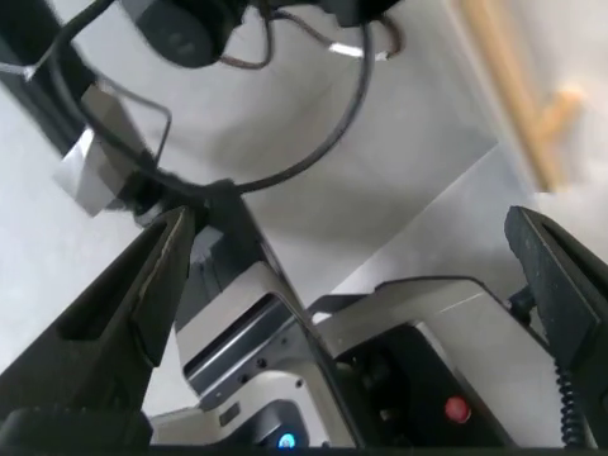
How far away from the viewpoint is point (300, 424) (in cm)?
59.1

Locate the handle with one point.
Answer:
(514,88)

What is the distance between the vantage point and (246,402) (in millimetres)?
650

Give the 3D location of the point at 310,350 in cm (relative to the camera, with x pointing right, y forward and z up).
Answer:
(1.2, 65.3, -19.1)

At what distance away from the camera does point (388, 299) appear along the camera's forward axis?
0.83 m

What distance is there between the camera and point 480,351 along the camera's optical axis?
2.221 feet

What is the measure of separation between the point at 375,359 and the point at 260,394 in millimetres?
267

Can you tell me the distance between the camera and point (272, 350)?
0.68m

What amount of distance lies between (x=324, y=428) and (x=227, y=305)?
0.26 meters

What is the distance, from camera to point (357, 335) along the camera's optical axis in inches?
32.90

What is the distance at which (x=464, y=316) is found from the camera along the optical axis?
72.8 cm

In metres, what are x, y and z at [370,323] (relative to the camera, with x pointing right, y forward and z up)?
(0.135, 0.835, -0.192)

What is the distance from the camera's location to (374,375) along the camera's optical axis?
780mm

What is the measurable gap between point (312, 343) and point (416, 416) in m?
0.24
